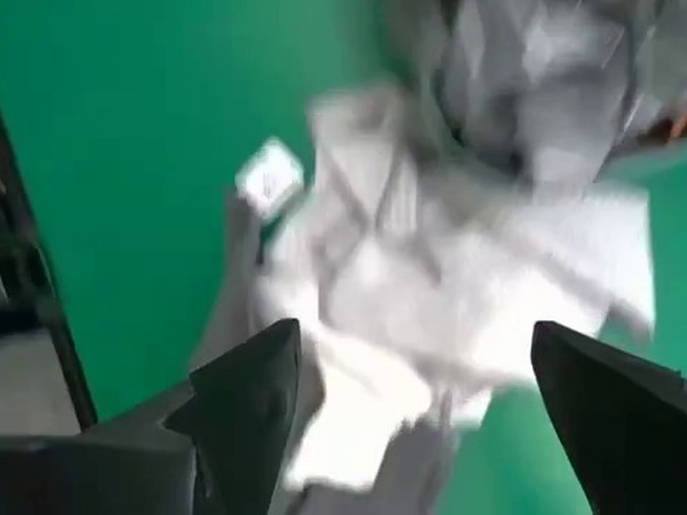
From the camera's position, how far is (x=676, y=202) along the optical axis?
33.7 centimetres

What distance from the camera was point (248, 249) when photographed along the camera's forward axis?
365mm

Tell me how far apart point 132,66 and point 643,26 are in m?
0.365

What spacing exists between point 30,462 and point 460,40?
250mm

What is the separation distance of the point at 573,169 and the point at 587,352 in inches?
7.33

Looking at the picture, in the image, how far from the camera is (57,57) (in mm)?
399

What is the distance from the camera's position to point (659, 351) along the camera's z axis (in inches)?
13.56

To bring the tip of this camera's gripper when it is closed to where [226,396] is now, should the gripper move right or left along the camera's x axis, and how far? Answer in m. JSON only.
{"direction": "left", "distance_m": 0.036}

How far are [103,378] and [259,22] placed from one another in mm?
322

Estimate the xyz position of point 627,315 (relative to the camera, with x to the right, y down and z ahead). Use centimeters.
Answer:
(21.2, 4.3, 33.0)

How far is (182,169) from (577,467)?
0.367 meters

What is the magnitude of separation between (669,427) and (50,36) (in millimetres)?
489

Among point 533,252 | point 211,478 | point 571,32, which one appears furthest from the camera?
point 533,252

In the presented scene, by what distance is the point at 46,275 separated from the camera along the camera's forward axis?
40.3 centimetres

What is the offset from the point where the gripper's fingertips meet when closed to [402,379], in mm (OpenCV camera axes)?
(22, 64, 205)

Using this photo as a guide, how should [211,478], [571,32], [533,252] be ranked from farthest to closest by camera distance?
1. [533,252]
2. [571,32]
3. [211,478]

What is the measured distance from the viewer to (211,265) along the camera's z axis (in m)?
0.388

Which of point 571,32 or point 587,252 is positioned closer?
point 571,32

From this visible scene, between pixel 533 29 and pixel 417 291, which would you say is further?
pixel 417 291

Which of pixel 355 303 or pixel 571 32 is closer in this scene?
pixel 571 32

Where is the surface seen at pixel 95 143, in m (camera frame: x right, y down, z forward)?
(-0.204, -0.094, 0.398)

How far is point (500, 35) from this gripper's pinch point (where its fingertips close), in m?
0.183

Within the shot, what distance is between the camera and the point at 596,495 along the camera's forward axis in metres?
0.080

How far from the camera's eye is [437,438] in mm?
353

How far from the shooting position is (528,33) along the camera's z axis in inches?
8.65

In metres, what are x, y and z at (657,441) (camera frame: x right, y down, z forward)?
(0.046, 0.027, 0.064)

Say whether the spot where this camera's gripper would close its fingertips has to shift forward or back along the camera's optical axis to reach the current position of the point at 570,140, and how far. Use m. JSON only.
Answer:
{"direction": "forward", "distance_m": 0.122}
